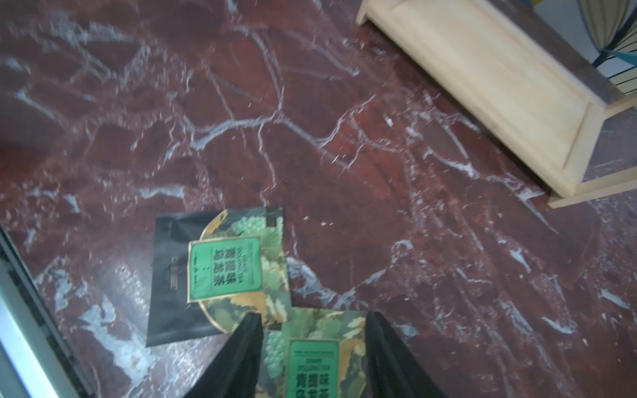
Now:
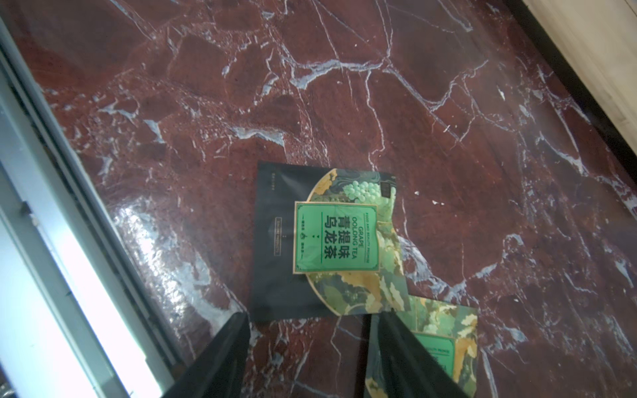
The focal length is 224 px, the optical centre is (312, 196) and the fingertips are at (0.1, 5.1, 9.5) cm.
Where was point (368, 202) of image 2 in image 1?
[253, 233]
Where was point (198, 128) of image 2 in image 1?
[109, 195]
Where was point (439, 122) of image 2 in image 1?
[328, 155]
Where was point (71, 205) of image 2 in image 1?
[3, 273]
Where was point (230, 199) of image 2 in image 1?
[134, 248]
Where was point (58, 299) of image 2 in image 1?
out of view
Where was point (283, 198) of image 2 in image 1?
[179, 241]
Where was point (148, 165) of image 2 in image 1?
[65, 231]
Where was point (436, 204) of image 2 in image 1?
[325, 225]
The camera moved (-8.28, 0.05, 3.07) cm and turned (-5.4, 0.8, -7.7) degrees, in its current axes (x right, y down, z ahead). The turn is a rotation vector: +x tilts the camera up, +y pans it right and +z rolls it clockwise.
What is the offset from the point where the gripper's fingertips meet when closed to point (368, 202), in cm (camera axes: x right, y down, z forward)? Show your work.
Same point in image 1: (253, 233)
Lens distortion: small
Without the rotation = (253, 233) rotated by (5.4, -0.8, 7.7) degrees = (247, 203)
Disparity in x = 247 - 368 = -121 px
Pixels from centre = 247 - 312 = -65 px
Depth = (focal length * move right - pixels from centre * move ahead) / disparity = (224 * (-8.28) - (-65) * 3.07) / (-121) = (-1854.72 - (-199.55)) / (-121) = -1655.17 / (-121) = 13.7 cm
Right of the camera = (x - centre x) * depth / focal length = (368 - 312) * 13.7 / 224 = 3.4 cm
Down from the camera = (y - centre y) * depth / focal length = (202 - 196) * 13.7 / 224 = 0.4 cm
Offset = (right, down, depth) - fingertips = (3.4, 0.4, 13.7) - (0.1, 5.1, 9.5) = (3.3, -4.7, 4.2) cm
Would the fingertips close on that exact spot? no
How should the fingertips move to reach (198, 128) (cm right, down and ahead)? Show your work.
Same point in image 1: (109, 195)
Lens distortion: small
Without the rotation = (109, 195) rotated by (5.4, -0.8, 7.7) degrees = (104, 146)
Disparity in x = 104 - 198 = -94 px
Pixels from centre = 104 - 312 = -208 px
Depth = (focal length * move right - pixels from centre * move ahead) / disparity = (224 * (-8.28) - (-208) * 3.07) / (-94) = (-1854.72 - (-638.56)) / (-94) = -1216.16 / (-94) = 12.9 cm
Right of the camera ≈ -6.6 cm
Down from the camera ≈ -3.6 cm
Offset = (right, down, depth) - fingertips = (-6.6, -3.6, 12.9) - (0.1, 5.1, 9.5) = (-6.7, -8.7, 3.4) cm
Would the fingertips close on that exact spot? no
